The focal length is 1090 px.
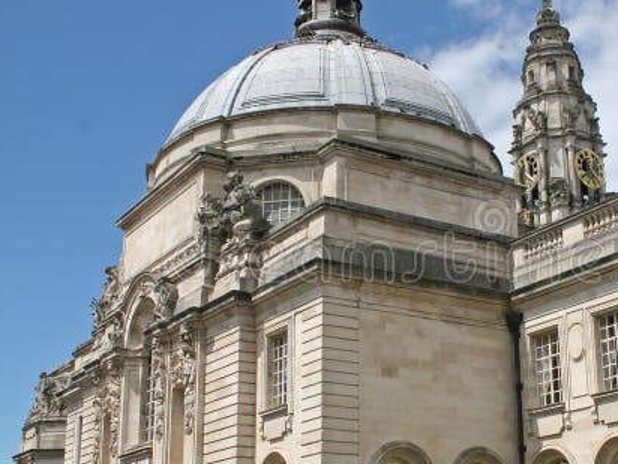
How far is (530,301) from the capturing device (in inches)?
1129

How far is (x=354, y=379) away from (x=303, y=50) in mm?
19043

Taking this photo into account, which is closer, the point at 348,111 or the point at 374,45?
the point at 348,111

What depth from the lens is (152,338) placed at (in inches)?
1354

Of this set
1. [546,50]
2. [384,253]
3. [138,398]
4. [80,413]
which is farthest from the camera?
[546,50]

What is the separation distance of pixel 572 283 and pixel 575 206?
40.0 m

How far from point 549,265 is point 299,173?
35.6 feet

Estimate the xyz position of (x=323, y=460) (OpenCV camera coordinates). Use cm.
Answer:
(33, 530, 2543)

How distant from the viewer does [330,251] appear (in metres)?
27.2

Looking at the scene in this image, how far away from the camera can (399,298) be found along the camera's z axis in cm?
2788

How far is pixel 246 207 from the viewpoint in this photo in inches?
1259

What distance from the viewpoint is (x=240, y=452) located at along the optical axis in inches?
1124

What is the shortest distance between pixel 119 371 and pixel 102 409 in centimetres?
246

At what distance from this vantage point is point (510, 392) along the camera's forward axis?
28.7 metres

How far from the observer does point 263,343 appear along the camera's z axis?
29.3 m

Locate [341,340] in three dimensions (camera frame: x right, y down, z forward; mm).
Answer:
(787, 2630, 26631)

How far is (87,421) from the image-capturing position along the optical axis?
41100mm

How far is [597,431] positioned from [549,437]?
1.83m

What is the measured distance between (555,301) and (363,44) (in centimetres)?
1996

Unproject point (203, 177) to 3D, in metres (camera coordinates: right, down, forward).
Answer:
(-3.41, -1.75, 35.85)

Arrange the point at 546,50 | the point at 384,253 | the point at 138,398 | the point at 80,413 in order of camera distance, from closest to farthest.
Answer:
the point at 384,253 → the point at 138,398 → the point at 80,413 → the point at 546,50

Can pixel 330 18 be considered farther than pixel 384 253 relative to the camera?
Yes

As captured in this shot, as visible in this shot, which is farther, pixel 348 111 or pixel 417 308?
pixel 348 111
